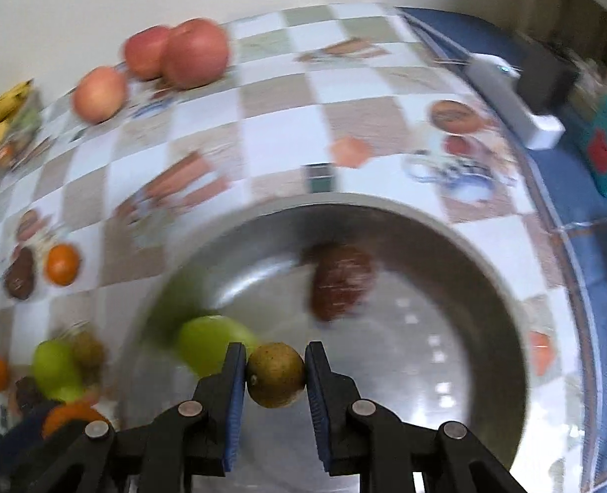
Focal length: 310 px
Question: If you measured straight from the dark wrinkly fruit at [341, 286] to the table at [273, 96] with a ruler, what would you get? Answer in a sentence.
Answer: The 3D distance between the dark wrinkly fruit at [341, 286] and the table at [273, 96] comes to 0.187 m.

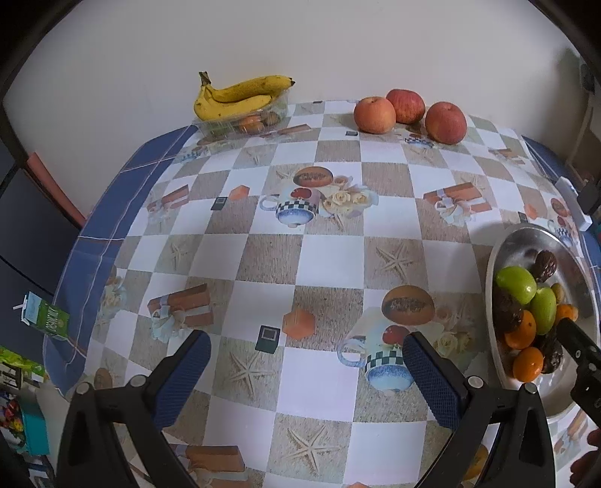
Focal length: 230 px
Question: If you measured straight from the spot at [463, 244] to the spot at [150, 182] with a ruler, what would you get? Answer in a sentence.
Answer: The 3D distance between the spot at [463, 244] and the spot at [150, 182] comes to 0.550 m.

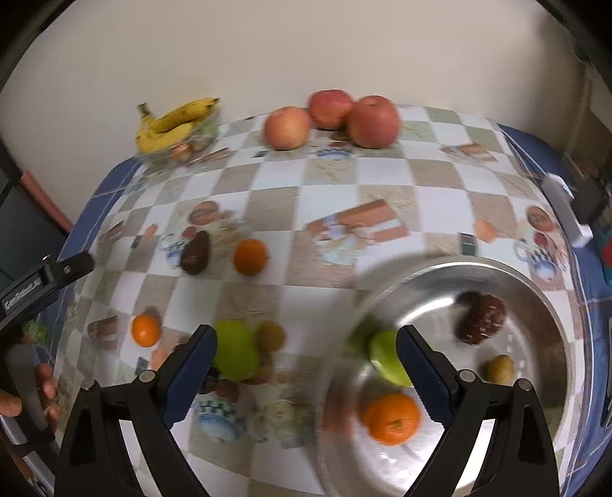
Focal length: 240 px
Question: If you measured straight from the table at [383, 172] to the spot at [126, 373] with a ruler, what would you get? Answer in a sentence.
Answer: The 3D distance between the table at [383, 172] and the spot at [126, 373] comes to 0.397 m.

